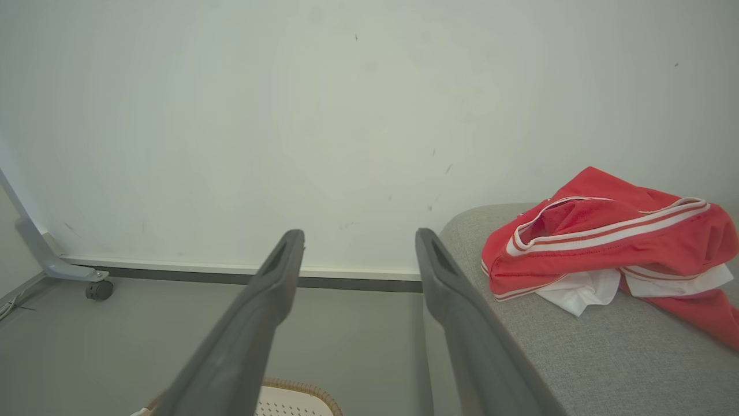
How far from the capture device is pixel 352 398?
0.53 metres

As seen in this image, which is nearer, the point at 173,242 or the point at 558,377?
the point at 558,377

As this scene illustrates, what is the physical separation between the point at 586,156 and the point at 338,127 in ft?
1.61

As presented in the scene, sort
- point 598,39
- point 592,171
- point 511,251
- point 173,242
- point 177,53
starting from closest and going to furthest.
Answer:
point 511,251 → point 592,171 → point 598,39 → point 177,53 → point 173,242

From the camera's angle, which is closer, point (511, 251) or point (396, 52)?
point (511, 251)

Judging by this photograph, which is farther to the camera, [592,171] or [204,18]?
[204,18]

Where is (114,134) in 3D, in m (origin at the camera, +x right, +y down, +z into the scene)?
(-0.583, -0.219, 0.608)

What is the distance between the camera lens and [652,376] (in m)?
0.19

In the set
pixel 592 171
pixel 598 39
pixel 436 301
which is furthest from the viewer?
pixel 598 39

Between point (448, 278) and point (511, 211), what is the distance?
1.298 feet

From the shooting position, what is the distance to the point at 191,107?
22.12 inches

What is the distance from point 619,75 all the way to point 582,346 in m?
0.50

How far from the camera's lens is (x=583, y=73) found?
462 mm

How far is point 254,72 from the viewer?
1.697 feet

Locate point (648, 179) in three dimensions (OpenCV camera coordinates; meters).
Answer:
(0.563, -0.104, 0.537)

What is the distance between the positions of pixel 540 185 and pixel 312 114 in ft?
1.59

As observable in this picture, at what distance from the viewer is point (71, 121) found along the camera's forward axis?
60.0cm

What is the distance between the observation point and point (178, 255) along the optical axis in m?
0.76

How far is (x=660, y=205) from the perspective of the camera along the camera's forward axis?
271 mm

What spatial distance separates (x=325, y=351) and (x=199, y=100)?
590 mm

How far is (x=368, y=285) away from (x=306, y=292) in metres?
0.17

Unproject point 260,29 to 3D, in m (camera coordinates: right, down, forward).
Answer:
(-0.194, -0.358, 0.480)

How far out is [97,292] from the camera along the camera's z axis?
72.2cm
